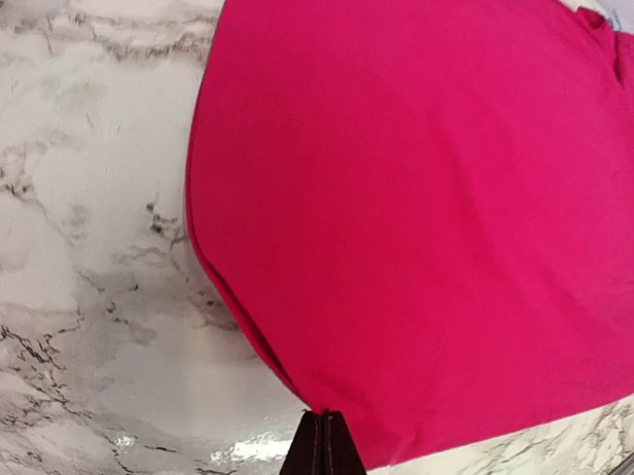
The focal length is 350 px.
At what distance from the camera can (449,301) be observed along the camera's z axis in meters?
0.169

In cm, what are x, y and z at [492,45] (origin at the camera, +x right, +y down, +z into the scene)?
(13.8, -15.2, 22.2)

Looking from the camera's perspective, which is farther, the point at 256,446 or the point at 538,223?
the point at 538,223

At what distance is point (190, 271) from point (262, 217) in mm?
39

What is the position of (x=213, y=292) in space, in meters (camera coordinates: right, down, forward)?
(-0.044, 0.023, 0.141)

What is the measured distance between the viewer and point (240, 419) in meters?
0.135

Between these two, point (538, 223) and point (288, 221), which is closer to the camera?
point (288, 221)

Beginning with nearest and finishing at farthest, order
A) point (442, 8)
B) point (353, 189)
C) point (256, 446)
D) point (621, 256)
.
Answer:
point (256, 446)
point (353, 189)
point (442, 8)
point (621, 256)

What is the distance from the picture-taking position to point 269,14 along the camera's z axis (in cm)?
16.9

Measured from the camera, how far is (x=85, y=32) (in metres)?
0.138

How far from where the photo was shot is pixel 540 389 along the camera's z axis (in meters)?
0.181

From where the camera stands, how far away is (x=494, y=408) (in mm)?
170

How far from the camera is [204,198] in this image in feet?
0.474

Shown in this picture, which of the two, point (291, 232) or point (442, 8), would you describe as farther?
point (442, 8)

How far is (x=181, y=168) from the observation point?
0.476 feet

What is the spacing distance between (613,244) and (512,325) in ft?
0.545

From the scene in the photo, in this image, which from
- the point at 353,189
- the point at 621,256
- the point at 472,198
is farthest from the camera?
the point at 621,256

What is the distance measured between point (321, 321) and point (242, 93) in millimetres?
114

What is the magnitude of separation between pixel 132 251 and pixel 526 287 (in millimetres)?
216

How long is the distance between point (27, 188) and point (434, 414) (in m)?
0.231

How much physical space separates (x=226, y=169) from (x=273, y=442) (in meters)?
0.125

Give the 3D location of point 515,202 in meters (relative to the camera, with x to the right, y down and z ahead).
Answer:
(0.127, -0.023, 0.197)

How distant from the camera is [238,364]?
0.139 metres
